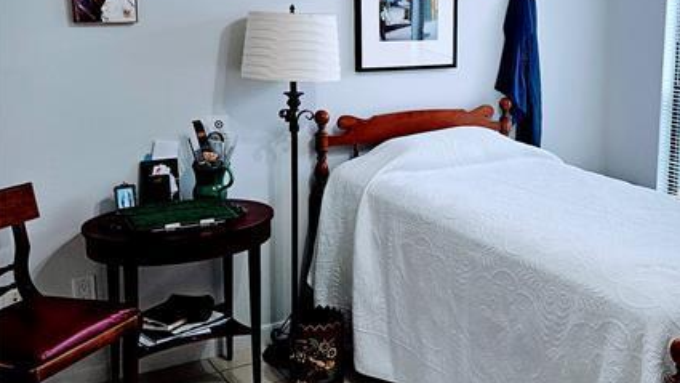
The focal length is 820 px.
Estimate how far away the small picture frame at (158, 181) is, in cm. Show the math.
Endpoints: (158, 159), (158, 204)
Real span ≈ 17.1 cm
Span in the image = 204 - 159 = 45 px
Depth = focal length × real span / span in the image = 820 × 17.1 / 45 = 311.6 cm
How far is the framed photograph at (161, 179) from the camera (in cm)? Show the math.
Endpoints: (158, 159), (158, 204)
Real span ≈ 17.1 cm
Span in the image = 204 - 159 = 45 px
Depth = focal length × real span / span in the image = 820 × 17.1 / 45 = 311.6 cm
